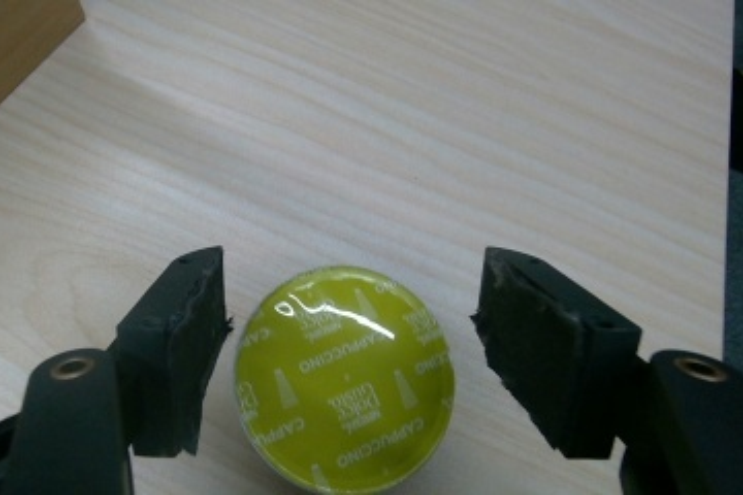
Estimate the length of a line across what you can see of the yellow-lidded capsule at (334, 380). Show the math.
Physical size ≈ 5.2 cm
Edge pixels: (236, 380), (455, 380)
Size in the image = 455 − 236 = 219 px
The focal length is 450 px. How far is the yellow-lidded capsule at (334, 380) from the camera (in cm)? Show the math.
Distance from the camera = focal length × physical size ÷ size in the image = 450 × 5.2 ÷ 219 = 10.7 cm
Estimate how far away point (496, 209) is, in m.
0.169
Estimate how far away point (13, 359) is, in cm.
13.1
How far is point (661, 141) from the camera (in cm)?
19.3
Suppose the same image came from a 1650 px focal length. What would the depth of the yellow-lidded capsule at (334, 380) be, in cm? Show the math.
Distance from the camera = focal length × physical size ÷ size in the image = 1650 × 5.2 ÷ 219 = 39.2 cm
